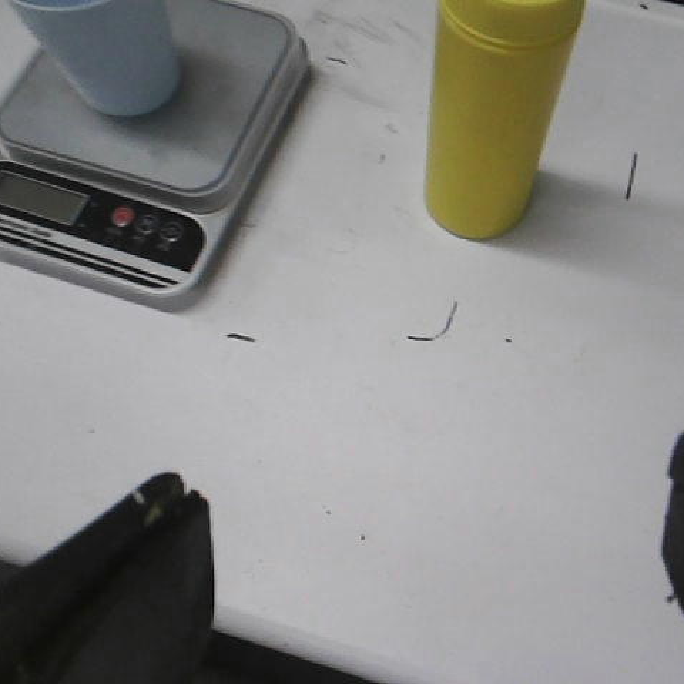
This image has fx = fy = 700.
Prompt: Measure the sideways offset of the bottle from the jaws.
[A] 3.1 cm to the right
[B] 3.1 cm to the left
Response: [A]

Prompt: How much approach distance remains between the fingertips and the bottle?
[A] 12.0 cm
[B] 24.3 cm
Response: [B]

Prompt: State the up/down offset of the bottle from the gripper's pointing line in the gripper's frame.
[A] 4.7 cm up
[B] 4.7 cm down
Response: [A]

